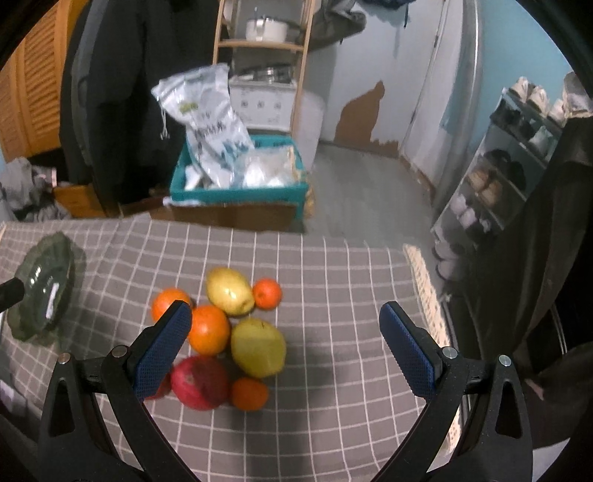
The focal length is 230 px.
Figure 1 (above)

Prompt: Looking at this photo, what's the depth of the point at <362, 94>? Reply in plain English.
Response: Somewhere near 1.292 meters.

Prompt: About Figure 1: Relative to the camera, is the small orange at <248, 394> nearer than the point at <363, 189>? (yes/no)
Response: Yes

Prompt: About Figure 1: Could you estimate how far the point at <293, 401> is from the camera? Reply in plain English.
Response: Approximately 0.243 meters.

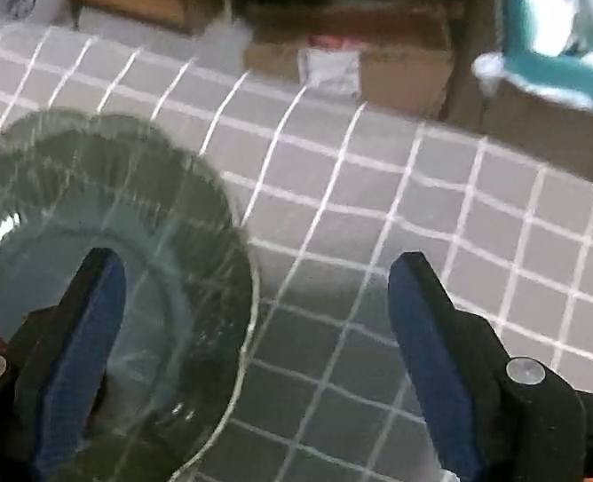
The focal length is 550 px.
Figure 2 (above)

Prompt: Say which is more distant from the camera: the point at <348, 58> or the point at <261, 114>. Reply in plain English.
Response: The point at <348, 58> is the more distant one.

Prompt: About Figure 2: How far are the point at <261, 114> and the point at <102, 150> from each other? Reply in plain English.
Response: They're about 0.101 meters apart.

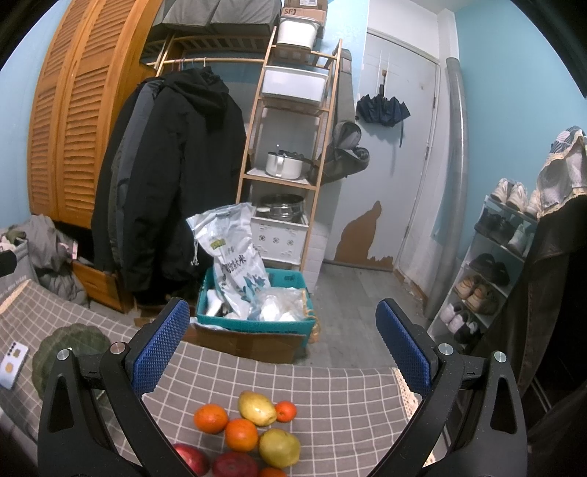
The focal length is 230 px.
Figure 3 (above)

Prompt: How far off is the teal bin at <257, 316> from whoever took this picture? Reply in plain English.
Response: The camera is 0.641 meters from the teal bin at <257, 316>.

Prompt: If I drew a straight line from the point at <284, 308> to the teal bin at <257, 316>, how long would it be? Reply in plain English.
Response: Estimated: 0.084 meters.

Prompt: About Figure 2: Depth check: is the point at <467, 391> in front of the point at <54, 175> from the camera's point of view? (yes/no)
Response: Yes

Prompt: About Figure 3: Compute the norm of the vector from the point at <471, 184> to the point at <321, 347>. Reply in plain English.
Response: Approximately 1.355 meters.

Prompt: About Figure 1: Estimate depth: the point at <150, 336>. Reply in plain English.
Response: It's about 0.071 meters away.

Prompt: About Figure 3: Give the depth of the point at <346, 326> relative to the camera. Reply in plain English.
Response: The camera is 1.138 meters from the point at <346, 326>.

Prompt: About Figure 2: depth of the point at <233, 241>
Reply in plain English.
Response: About 0.261 meters.

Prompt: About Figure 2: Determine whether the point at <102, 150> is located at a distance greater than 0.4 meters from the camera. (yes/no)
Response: No

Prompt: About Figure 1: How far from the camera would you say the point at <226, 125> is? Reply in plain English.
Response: 0.584 meters from the camera.

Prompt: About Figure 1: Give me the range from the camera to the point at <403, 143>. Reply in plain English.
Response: About 1.567 meters from the camera.

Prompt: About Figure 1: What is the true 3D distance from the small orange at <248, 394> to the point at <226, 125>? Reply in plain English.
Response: It comes to 0.639 meters.

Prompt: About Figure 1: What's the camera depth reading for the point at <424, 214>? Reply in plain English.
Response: 1.188 meters, roughly.

